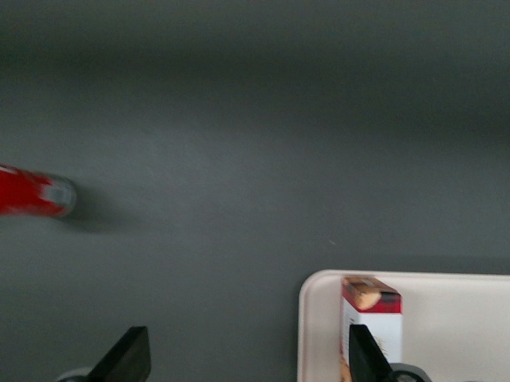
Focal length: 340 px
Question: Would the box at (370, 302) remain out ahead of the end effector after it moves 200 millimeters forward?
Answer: no

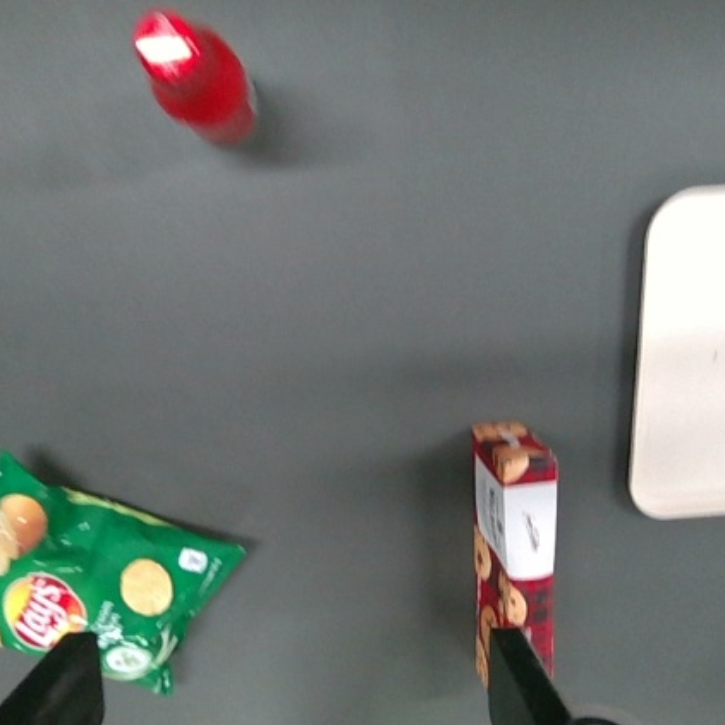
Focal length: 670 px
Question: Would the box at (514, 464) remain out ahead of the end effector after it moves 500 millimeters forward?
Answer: no

